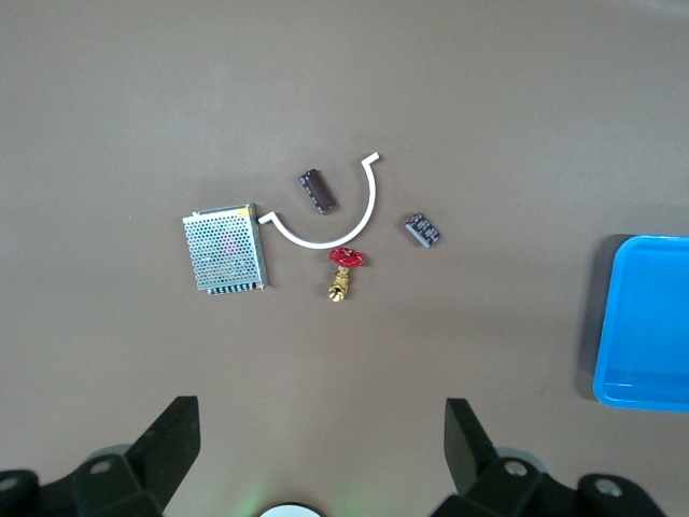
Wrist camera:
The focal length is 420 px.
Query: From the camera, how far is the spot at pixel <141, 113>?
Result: About 61.7 cm
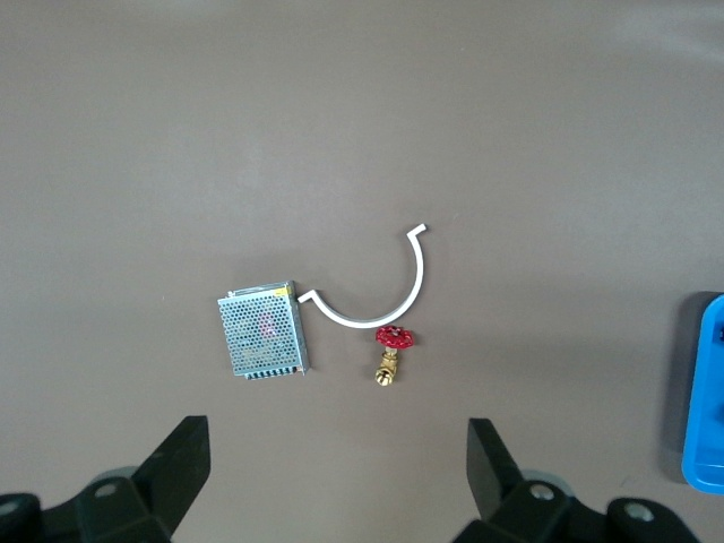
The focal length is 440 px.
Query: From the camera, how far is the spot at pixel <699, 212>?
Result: About 56.1 cm
